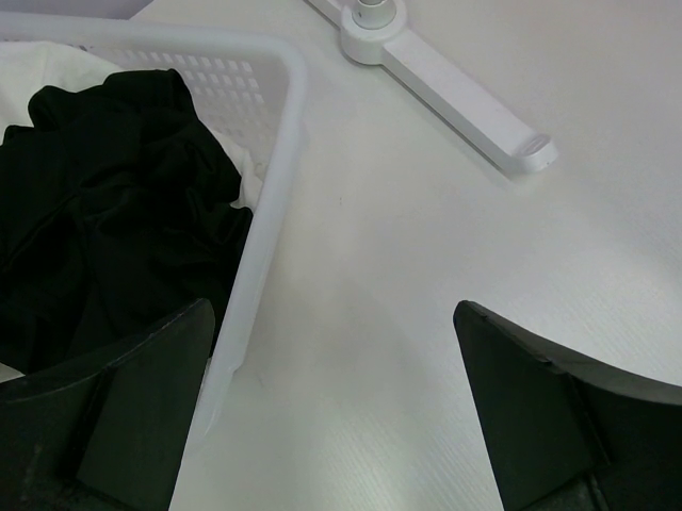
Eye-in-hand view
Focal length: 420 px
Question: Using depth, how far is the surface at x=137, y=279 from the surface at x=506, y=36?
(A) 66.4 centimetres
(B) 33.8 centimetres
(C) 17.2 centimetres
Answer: B

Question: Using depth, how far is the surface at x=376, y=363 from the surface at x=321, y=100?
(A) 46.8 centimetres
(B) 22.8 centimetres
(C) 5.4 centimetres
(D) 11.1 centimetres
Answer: B

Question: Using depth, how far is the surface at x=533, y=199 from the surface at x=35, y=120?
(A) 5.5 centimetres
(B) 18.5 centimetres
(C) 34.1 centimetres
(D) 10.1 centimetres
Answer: C

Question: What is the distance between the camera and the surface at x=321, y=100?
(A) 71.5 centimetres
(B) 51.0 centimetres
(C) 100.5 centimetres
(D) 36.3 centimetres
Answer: D

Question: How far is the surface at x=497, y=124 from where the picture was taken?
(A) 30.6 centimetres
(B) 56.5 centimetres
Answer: A

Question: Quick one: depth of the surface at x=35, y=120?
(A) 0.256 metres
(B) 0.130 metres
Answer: A

